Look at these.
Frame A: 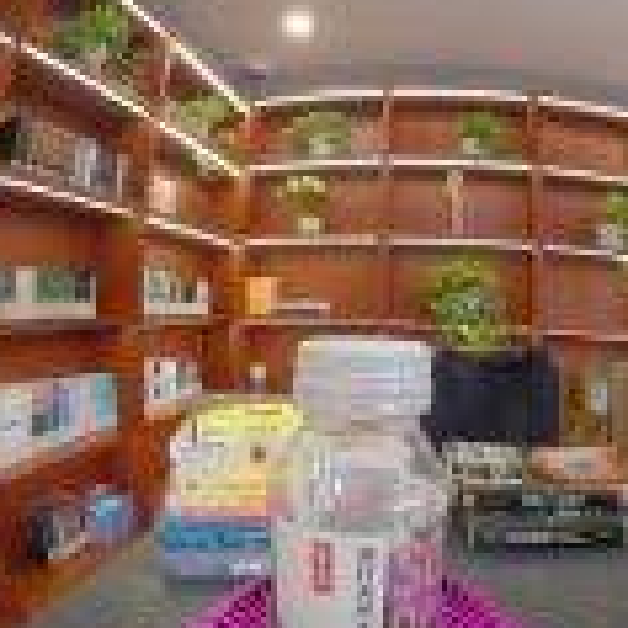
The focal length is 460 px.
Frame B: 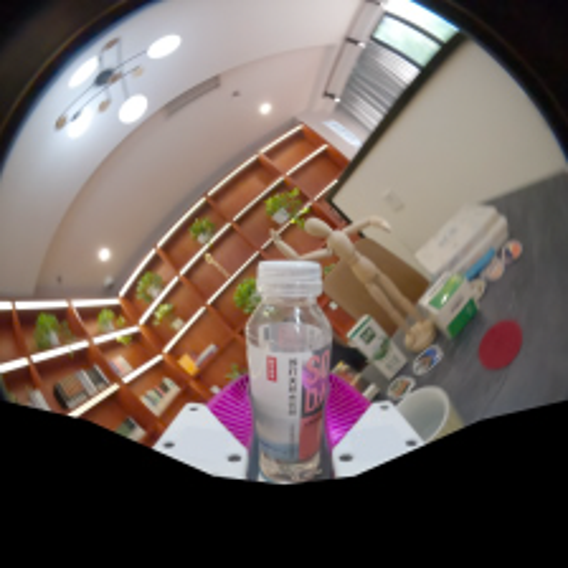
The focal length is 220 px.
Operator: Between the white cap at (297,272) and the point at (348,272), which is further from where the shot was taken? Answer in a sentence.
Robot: Between the point at (348,272) and the white cap at (297,272), the more distant from the lens is the point at (348,272).
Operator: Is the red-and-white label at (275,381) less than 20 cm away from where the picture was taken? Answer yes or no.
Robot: yes
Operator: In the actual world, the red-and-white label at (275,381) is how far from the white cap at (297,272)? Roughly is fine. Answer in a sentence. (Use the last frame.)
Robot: A straight line from the red-and-white label at (275,381) to the white cap at (297,272) would be 5 cm long.
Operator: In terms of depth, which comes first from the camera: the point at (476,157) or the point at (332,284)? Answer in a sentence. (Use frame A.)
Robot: Comparing how far the point at (476,157) and the point at (332,284) are from the camera, the nearer is the point at (476,157).
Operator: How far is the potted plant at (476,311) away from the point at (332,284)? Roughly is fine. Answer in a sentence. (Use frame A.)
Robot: The potted plant at (476,311) and the point at (332,284) sit about 85 cm from each other.
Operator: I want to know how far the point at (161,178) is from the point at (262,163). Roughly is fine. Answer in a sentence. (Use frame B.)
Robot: Measured in 3D, the distance from the point at (161,178) to the point at (262,163) is 126 cm.
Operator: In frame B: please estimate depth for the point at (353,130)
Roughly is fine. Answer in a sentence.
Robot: The distance between the lens and the point at (353,130) is 236 cm.
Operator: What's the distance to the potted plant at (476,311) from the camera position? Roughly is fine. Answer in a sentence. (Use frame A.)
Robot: Relative to the camera, the potted plant at (476,311) sits at a depth of 225 cm.
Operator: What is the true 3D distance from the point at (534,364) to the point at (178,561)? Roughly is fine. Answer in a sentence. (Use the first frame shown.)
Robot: The straight-line distance between the point at (534,364) and the point at (178,561) is 90 cm.
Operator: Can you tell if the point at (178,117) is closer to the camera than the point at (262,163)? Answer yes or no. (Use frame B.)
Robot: yes
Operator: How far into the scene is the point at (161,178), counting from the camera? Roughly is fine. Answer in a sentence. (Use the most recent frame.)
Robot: The image puts the point at (161,178) at a depth of 165 cm.
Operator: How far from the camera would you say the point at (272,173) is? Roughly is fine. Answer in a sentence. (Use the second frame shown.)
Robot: The depth of the point at (272,173) is 247 cm.
